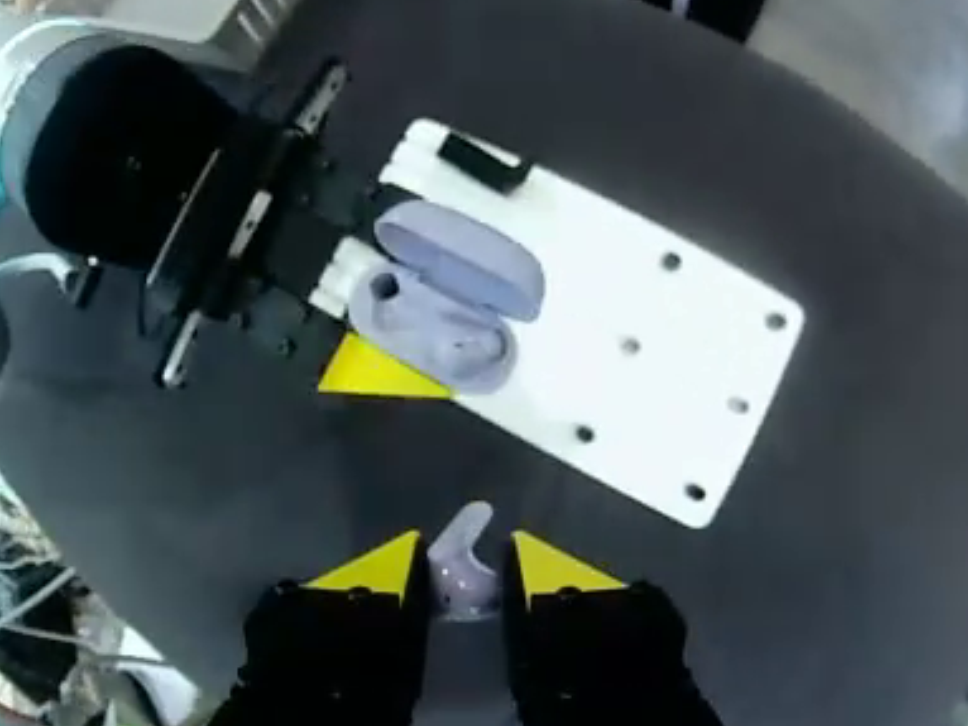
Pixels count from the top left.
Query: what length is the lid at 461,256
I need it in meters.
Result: 0.046m
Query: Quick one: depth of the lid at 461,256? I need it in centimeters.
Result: 13.1cm
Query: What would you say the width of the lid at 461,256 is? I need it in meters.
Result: 0.021m
